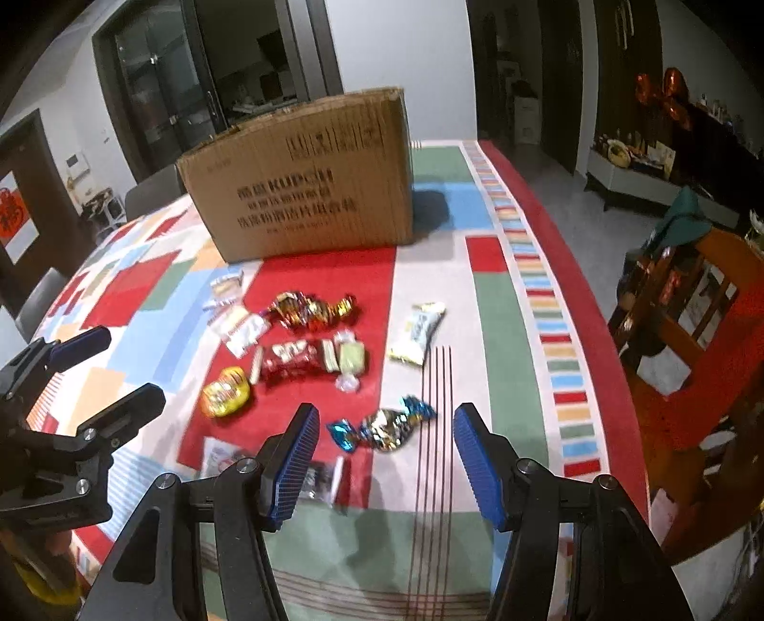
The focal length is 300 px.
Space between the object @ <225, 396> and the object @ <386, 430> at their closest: 7.2 centimetres
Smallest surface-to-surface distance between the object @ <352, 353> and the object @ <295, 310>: 2.6 centimetres
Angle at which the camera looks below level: 46°
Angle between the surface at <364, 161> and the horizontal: 89°
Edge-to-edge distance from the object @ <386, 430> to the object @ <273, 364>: 4.3 centimetres
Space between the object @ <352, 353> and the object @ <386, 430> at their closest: 3.7 centimetres
